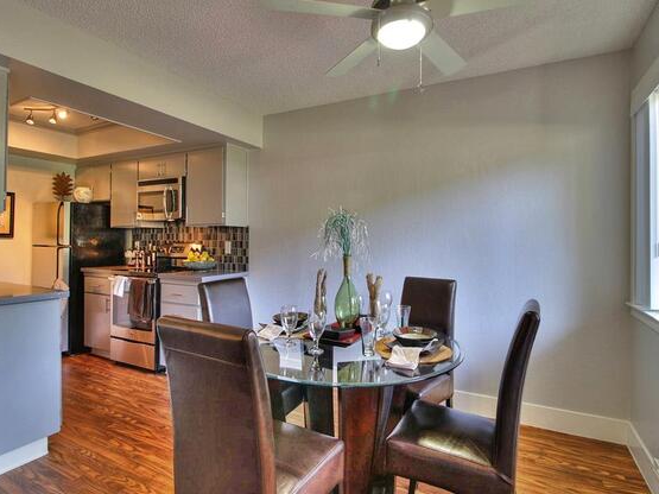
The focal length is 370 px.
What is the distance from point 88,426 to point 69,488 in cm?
69

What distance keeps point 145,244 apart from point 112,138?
4.12ft

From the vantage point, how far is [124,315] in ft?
12.6

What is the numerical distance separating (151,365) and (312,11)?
3.37m

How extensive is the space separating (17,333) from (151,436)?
3.27ft

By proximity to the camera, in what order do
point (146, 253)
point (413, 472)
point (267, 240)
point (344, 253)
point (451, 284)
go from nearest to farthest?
point (413, 472) < point (344, 253) < point (451, 284) < point (267, 240) < point (146, 253)

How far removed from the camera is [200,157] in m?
3.75

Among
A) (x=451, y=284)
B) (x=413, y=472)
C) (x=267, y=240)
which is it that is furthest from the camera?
(x=267, y=240)

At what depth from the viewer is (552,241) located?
2.50 m

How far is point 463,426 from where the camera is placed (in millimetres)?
1495

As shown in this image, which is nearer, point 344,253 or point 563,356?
point 344,253

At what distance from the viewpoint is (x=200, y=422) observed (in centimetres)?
118

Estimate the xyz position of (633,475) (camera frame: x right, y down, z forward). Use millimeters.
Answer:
(1658, 1246, 1976)

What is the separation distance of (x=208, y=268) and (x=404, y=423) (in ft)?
9.42

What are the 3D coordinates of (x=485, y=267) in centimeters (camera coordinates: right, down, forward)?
(115, 15, 271)

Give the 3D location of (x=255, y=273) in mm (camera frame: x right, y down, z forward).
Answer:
(-730, 267, 3761)

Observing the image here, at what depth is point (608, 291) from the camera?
92.8 inches

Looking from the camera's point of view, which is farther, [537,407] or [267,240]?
[267,240]

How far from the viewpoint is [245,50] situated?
242 centimetres

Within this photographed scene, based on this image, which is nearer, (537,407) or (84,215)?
(537,407)

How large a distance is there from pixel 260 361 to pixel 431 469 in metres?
0.80

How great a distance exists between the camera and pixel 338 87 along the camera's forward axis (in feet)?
9.76

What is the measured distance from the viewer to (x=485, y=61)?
249 cm
